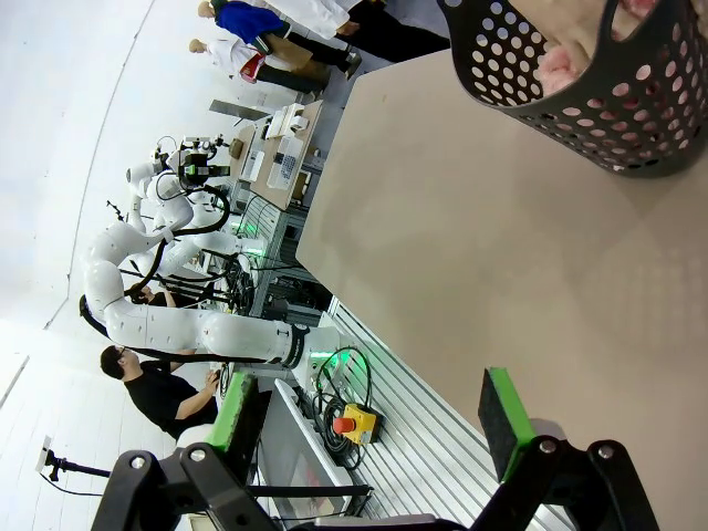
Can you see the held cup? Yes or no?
No.
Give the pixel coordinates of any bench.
[465, 242]
